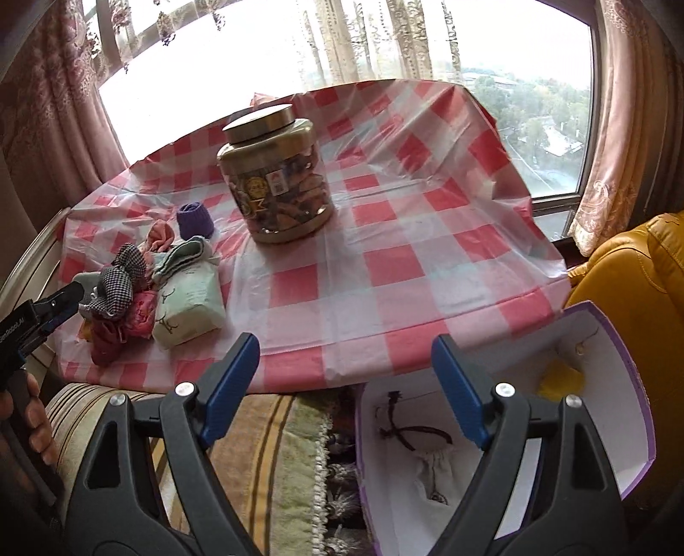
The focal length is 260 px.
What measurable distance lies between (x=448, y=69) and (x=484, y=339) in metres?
0.683

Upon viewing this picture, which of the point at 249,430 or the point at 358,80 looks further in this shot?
the point at 358,80

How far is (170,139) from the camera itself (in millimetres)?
589

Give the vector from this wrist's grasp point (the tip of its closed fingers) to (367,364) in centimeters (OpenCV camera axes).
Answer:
(1.6, 4.4, 7.6)

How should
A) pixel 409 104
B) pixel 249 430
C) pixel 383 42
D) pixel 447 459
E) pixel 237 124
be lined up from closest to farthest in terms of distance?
pixel 249 430 → pixel 447 459 → pixel 237 124 → pixel 409 104 → pixel 383 42

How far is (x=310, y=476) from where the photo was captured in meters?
0.138

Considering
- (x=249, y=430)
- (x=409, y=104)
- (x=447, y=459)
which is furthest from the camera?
(x=409, y=104)

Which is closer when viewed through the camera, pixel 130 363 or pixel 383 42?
pixel 130 363

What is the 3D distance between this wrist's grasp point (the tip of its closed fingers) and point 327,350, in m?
0.102

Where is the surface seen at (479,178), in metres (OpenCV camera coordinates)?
(0.180, -0.119, 0.310)

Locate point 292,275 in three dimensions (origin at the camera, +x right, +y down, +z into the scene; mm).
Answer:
(-63, 10, 303)

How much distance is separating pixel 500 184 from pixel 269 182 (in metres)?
0.287

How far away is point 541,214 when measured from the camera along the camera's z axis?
3.495ft

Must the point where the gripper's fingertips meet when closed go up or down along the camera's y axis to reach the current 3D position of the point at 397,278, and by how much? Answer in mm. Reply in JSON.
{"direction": "up", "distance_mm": 24}

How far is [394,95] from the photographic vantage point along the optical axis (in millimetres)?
488

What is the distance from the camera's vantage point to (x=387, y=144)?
0.450 meters

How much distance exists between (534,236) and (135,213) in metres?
0.802

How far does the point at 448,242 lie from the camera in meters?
0.293

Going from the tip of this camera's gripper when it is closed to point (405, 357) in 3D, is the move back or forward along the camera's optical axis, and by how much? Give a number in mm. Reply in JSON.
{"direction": "forward", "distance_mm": 74}

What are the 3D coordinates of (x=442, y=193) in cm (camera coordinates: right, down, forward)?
(14.6, -11.1, 37.0)

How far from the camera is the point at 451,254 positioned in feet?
0.912

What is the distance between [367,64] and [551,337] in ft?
2.350

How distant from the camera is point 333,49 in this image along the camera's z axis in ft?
1.644

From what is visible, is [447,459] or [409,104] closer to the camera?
[447,459]

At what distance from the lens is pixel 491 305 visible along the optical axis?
0.718ft

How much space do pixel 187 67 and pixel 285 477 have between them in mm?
893

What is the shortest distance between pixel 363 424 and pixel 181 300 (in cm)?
22.2
